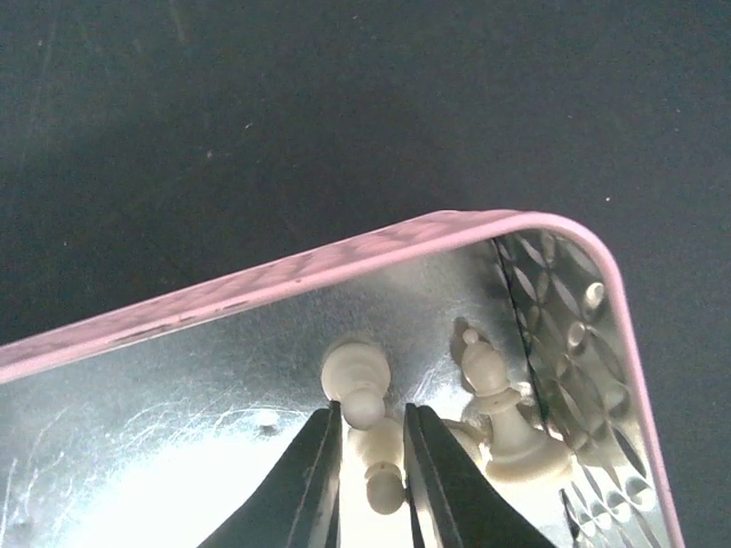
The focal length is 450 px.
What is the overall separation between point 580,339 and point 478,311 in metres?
0.033

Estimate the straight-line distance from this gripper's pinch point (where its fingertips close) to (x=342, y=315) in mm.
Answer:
27

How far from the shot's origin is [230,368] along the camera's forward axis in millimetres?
107

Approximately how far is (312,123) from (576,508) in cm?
11.3

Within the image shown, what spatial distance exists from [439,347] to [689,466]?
3.13 inches

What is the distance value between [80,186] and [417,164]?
0.078 m

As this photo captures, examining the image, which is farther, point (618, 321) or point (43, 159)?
point (43, 159)

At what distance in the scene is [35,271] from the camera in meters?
0.103

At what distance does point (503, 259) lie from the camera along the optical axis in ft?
0.348

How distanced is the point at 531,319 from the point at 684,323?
1.96 inches

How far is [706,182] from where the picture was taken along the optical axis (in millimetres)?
112

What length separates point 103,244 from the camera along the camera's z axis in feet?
0.340

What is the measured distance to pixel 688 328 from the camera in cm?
11.6

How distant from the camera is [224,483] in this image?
11.1cm

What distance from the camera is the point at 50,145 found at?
3.95 inches

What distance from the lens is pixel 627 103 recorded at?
0.108 metres

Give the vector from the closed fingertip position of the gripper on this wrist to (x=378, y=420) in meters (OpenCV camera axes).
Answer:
(0.001, -0.002, 0.002)

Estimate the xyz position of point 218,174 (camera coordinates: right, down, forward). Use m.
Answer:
(-0.033, -0.024, 0.104)

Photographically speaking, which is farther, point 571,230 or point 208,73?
point 208,73

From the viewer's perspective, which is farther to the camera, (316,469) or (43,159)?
(43,159)

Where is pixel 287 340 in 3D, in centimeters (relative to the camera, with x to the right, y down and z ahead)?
(-1.8, 1.6, 10.7)

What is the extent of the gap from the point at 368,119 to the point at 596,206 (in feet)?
0.198

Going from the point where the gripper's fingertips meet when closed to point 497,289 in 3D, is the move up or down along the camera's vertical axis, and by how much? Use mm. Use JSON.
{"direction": "up", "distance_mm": 30}

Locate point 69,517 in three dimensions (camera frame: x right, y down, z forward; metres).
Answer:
(-0.072, 0.060, 0.109)

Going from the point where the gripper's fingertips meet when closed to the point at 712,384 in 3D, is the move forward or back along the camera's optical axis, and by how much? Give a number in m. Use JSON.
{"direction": "forward", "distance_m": 0.023}
